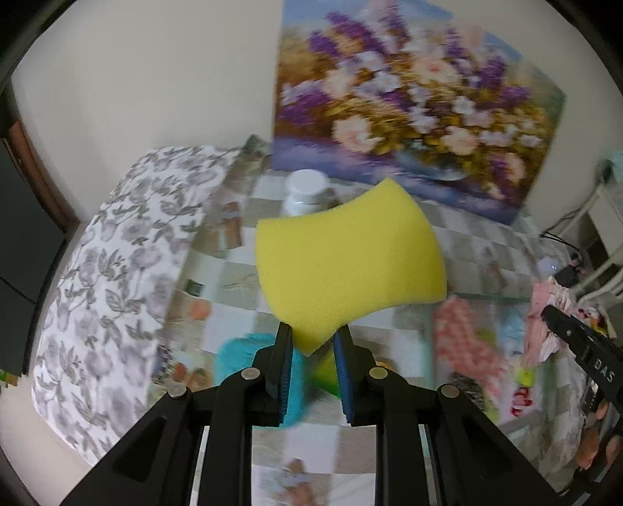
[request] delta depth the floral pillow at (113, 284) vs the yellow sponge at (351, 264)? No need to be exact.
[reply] 18 centimeters
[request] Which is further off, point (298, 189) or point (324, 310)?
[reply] point (298, 189)
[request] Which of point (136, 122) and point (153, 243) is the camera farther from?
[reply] point (136, 122)
